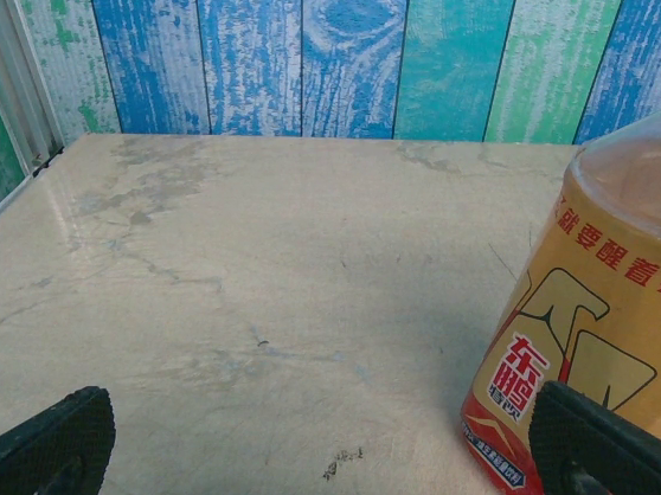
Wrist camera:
<question>which is nearer, the drink bottle seen at (613, 320) or the point at (434, 135)
[1] the drink bottle seen at (613, 320)
[2] the point at (434, 135)</question>
<answer>1</answer>
<question>Range to the point at (114, 400)?
[1] 44.5 cm
[2] 181.4 cm
[3] 89.9 cm
[4] 22.1 cm</question>
<answer>4</answer>
<question>I'm trying to figure out if the point at (639, 173) or the point at (396, 2) is closer to the camera. Which?
[1] the point at (396, 2)
[2] the point at (639, 173)</question>
<answer>2</answer>
<question>Now determine: the point at (6, 404) or the point at (382, 0), which is farther from the camera?
[1] the point at (6, 404)
[2] the point at (382, 0)</question>
<answer>2</answer>
<question>The point at (39, 302) is how far from the camera?
[1] 16.2 cm
[2] 45.1 cm
[3] 27.0 cm
[4] 9.7 cm</question>
<answer>3</answer>
